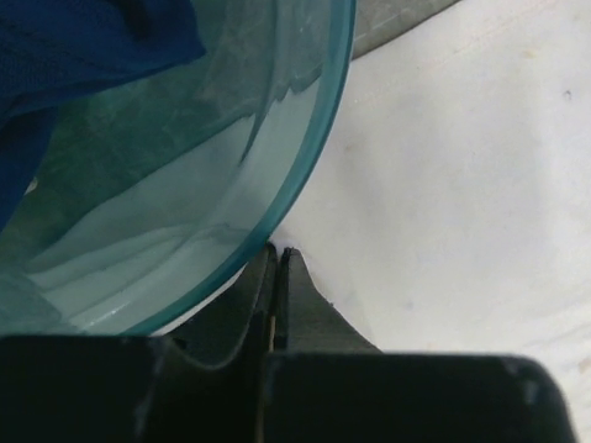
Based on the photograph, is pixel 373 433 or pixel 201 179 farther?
pixel 201 179

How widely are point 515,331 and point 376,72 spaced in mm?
187

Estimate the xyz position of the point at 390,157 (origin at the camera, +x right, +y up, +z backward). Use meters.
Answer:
(0.041, 0.028, -0.206)

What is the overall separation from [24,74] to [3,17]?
1.5 centimetres

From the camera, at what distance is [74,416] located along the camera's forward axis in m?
0.031

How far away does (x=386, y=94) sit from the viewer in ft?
0.628

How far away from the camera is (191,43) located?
0.322 ft

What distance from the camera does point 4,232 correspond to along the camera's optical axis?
173mm

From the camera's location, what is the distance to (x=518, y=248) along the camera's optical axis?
25.5 cm

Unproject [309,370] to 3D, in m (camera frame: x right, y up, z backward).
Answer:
(0.001, -0.010, -0.033)

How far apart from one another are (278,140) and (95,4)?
10.7 cm

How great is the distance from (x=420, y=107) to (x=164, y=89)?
10.3 centimetres

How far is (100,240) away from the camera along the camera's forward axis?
0.183 metres

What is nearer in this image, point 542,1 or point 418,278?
point 542,1

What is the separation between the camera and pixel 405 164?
210mm

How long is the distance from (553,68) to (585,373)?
0.227 metres

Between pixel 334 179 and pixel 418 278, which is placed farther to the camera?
pixel 418 278

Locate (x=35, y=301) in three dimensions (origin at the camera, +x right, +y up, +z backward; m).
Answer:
(-0.100, -0.031, -0.186)

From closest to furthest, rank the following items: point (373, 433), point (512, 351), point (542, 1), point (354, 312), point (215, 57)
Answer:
point (373, 433) → point (215, 57) → point (542, 1) → point (354, 312) → point (512, 351)

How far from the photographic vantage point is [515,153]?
225 mm

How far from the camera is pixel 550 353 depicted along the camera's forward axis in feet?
1.008

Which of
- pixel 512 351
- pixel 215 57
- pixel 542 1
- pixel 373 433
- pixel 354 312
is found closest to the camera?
pixel 373 433
